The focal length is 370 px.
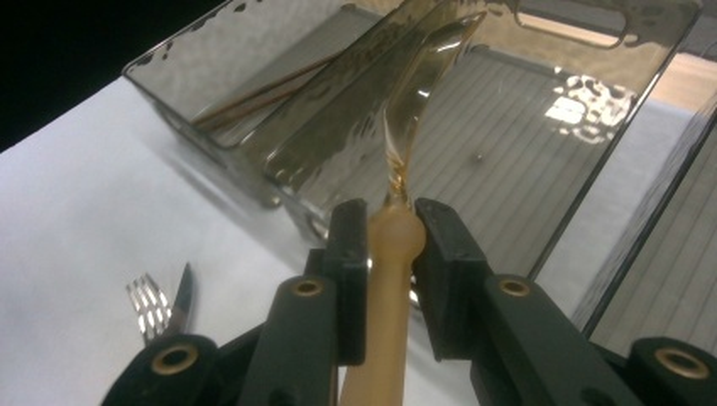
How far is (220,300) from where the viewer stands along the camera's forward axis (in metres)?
0.256

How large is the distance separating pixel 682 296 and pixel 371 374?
23.1cm

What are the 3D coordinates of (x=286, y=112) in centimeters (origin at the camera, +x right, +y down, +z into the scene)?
(-4.7, -6.0, 24.4)

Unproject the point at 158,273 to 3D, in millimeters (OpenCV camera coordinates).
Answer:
(-151, 53, 276)

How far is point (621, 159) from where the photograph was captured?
10.47 inches

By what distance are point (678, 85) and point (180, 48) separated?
416 millimetres

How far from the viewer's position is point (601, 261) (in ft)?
0.757

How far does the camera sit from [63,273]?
11.37 inches

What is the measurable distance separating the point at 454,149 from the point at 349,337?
24.4 centimetres

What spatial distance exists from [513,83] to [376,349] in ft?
1.021

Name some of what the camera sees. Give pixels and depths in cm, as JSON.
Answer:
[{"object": "bin", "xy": [508, 159], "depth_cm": 28.0}, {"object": "spoon", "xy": [389, 279], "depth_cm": 8.8}]

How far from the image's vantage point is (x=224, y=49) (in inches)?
13.78

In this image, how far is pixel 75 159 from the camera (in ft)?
1.181

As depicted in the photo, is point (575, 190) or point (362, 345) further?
point (575, 190)

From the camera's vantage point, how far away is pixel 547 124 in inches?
11.51

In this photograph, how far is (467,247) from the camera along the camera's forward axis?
0.077 meters

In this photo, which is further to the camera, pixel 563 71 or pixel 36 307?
pixel 563 71

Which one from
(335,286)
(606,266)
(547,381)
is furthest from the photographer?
(606,266)
